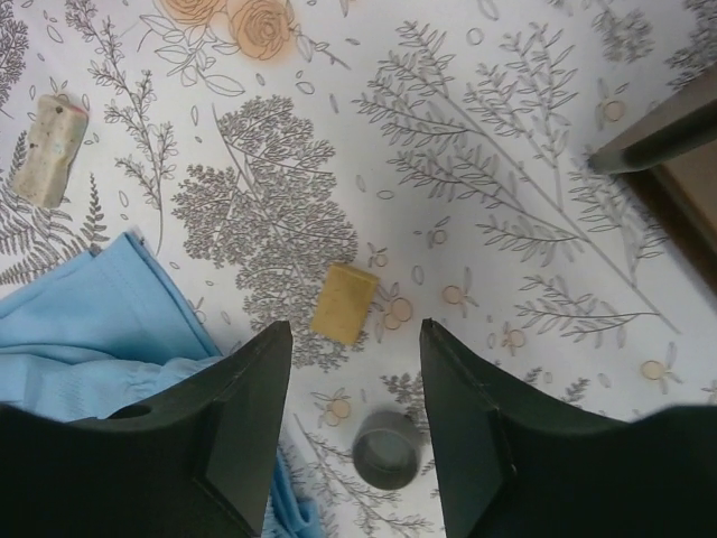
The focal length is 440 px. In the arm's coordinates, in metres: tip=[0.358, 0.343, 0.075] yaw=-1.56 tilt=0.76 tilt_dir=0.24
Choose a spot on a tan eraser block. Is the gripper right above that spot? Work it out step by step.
Tan eraser block: pixel (344, 304)
Going straight down, the gripper lands at: (383, 299)
Offset right in the image ≈ -0.015 m
Offset up in the image ≈ -0.001 m
Image right, in the arm's axes = (cos(yaw), sin(yaw)) = (cos(-1.56), sin(-1.56)) = (0.011, -1.000)
Image up, in the arm's axes = (-sin(yaw), cos(yaw)) = (1.000, 0.011)
Move = offset right · image right + offset up · image up = -0.015 · (0.011, -1.000) + (-0.001) · (1.000, 0.011) = (-0.001, 0.015) m
Target = tip + move = (0.358, 0.343) + (-0.001, 0.015) = (0.357, 0.358) m
Distance to move = √((-0.001)² + 0.015²) = 0.015 m
Lined up (within 0.02 m)? 0.015 < 0.02, so yes
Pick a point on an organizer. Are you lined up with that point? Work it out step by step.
Organizer: pixel (672, 139)
Going straight down, the gripper lands at: (383, 299)
Offset right in the image ≈ 0.091 m
Offset up in the image ≈ 0.059 m
Image right, in the arm's axes = (cos(yaw), sin(yaw)) = (cos(-1.56), sin(-1.56)) = (0.011, -1.000)
Image up, in the arm's axes = (-sin(yaw), cos(yaw)) = (1.000, 0.011)
Move = offset right · image right + offset up · image up = 0.091 · (0.011, -1.000) + 0.059 · (1.000, 0.011) = (0.060, -0.090) m
Target = tip + move = (0.358, 0.343) + (0.060, -0.090) = (0.418, 0.253) m
Distance to move = √(0.060² + (-0.090)²) = 0.108 m
Lined up (within 0.02 m)? 0.108 ≥ 0.02, so no
